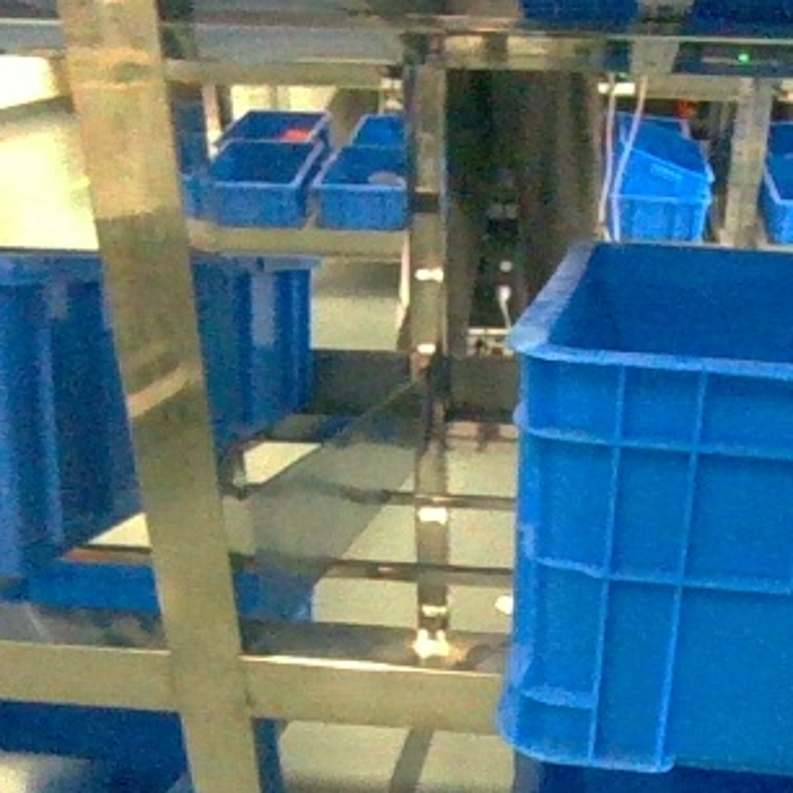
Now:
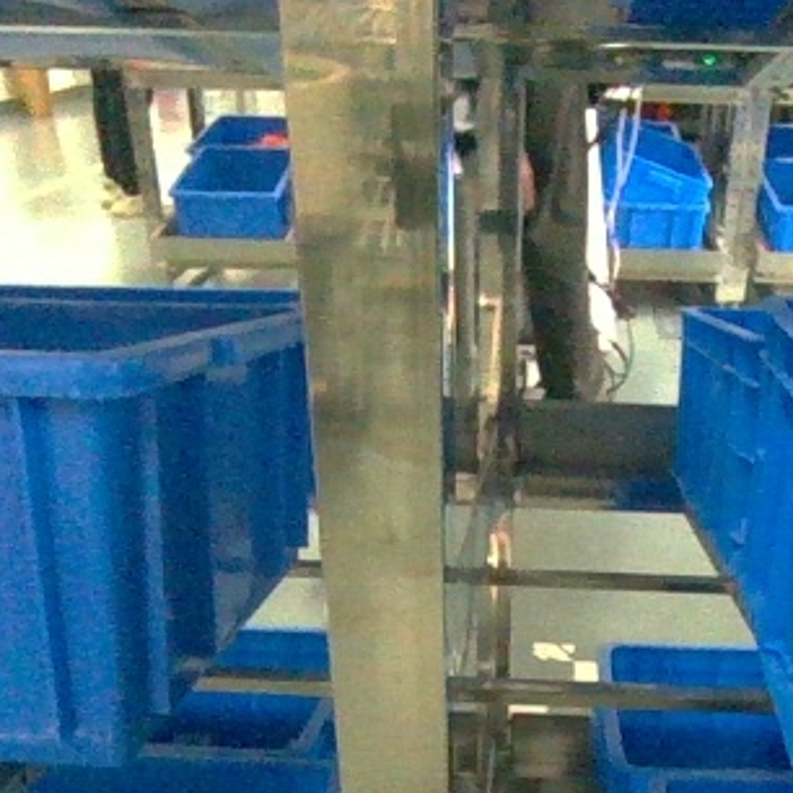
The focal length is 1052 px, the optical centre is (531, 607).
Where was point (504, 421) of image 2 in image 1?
[435, 373]
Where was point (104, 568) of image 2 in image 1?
[7, 420]
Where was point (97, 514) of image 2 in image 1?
out of view
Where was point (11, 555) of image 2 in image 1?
out of view
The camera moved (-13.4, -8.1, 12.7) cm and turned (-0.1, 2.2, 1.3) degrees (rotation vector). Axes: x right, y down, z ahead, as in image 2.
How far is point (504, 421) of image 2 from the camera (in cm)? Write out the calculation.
In image 1: (435, 373)
Lens distortion: small
With the camera's turn undone = (435, 373) rotated by (0.1, -2.2, -1.3) degrees = (389, 373)
Disparity in x = 389 - 504 = -115 px
Pixels from centre = 389 - 531 = -142 px
Depth = (focal length × move right - pixels from centre × move ahead) / disparity = (1052 × (-13.4) - (-142) × 12.7) / (-115) = (-14096.8 - (-1803.4)) / (-115) = -12293.4 / (-115) = 106.9 cm
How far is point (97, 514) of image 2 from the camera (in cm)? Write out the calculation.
In image 1: out of view, so can't triangulate
Depth by eye ≈ 41.8 cm
